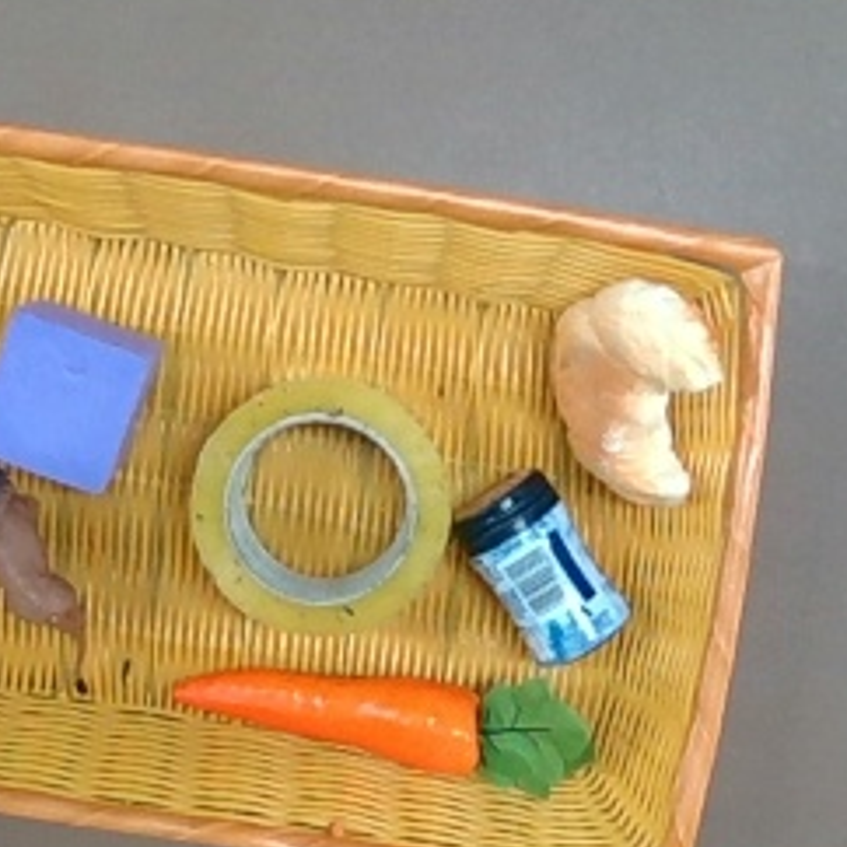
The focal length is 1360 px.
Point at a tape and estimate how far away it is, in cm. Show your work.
Location: (299, 600)
Endpoints: (194, 505), (449, 505)
Span in the image = 449 - 194 = 255 px
Real span ≈ 11.1 cm
Distance from the camera = focal length · real span / span in the image = 1360 · 11.1 / 255 = 59.2 cm
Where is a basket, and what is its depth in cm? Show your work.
Location: (278, 274)
Endpoints: (212, 842), (309, 174)
Span in the image = √((309 - 212)² + (842 - 174)²) = 675 px
Real span ≈ 28.3 cm
Distance from the camera = focal length · real span / span in the image = 1360 · 28.3 / 675 = 57.0 cm
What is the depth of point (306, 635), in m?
0.631
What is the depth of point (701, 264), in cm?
54.9
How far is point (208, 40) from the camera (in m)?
0.594
